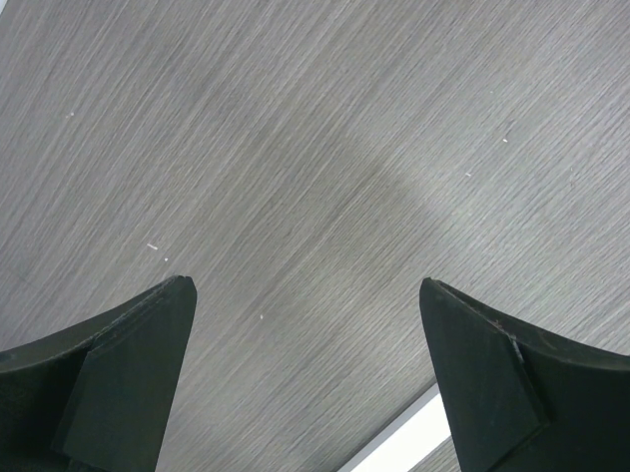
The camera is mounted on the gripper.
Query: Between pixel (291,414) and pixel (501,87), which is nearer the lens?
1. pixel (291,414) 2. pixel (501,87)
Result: 2. pixel (501,87)
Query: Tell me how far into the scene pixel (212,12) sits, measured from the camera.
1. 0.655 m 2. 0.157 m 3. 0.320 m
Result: 3. 0.320 m
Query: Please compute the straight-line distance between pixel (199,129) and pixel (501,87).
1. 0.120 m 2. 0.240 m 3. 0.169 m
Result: 2. 0.240 m
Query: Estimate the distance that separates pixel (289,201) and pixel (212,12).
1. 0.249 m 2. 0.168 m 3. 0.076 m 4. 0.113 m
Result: 2. 0.168 m
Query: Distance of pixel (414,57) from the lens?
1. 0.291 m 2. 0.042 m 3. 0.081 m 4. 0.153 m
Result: 1. 0.291 m
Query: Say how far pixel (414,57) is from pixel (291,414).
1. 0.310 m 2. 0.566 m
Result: 1. 0.310 m
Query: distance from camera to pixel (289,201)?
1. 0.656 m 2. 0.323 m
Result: 2. 0.323 m
